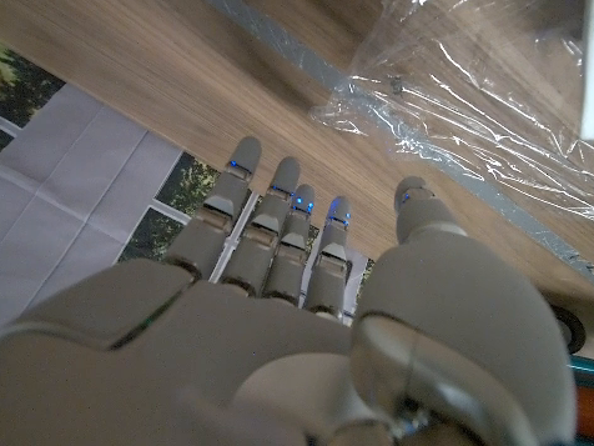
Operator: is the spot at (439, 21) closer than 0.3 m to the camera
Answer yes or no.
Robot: yes
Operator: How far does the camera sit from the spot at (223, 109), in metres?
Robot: Looks like 0.284 m.
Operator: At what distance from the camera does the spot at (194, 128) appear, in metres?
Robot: It's about 0.343 m away.
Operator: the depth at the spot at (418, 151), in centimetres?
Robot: Roughly 21.7 cm from the viewpoint.
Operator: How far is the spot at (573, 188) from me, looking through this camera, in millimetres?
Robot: 180 mm.
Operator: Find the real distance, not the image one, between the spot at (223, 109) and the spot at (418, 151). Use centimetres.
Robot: Roughly 18.8 cm.
